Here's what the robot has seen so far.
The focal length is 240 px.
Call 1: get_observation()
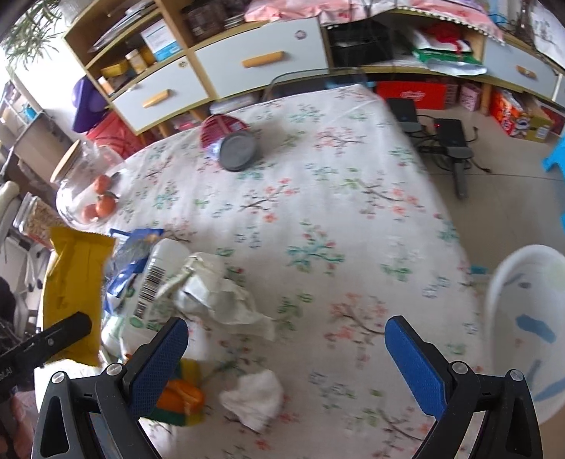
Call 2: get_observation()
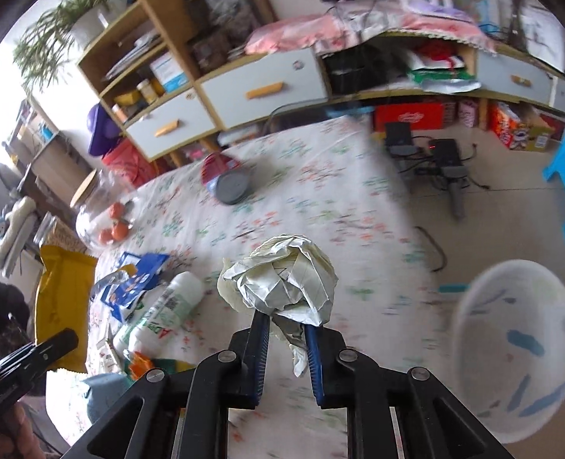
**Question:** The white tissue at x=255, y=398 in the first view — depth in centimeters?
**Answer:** The depth is 13.1 centimetres.

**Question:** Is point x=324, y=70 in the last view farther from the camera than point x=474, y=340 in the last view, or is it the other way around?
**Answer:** The more distant is point x=324, y=70 in the last view.

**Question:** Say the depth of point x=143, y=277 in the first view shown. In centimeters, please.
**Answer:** Estimated at 15.7 centimetres.

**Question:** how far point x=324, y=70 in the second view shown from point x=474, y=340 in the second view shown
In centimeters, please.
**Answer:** 73.2 centimetres

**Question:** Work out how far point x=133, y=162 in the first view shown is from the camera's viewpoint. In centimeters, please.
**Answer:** It's 37.0 centimetres away.

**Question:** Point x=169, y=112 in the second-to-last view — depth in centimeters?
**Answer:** Close to 72.0 centimetres.

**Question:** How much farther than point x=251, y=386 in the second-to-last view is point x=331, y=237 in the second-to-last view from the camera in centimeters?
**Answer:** Just about 6.0 centimetres.

